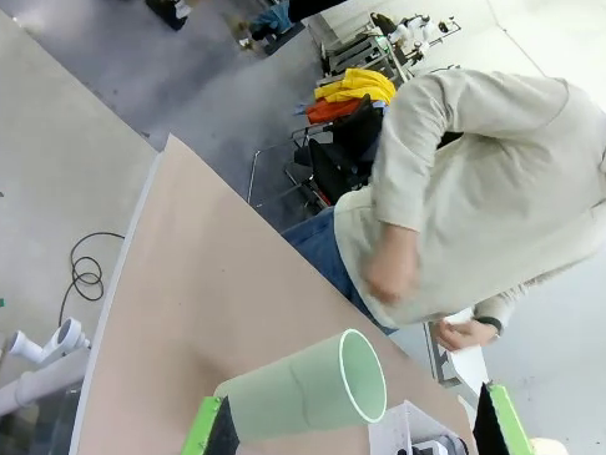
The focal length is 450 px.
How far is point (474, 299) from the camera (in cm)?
91.4
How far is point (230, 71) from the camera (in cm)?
276.3
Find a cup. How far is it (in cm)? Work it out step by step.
Position in the image: (302, 388)
Endpoints: (288, 355), (320, 430)
Size in the image = sqrt((320 - 288)**2 + (430 - 355)**2) = 82 px
Actual size ~ 7.5 cm
Distance = focal length * actual size / size in the image = 450 * 7.5 / 82 = 41.2 cm
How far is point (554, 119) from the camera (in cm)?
66.4
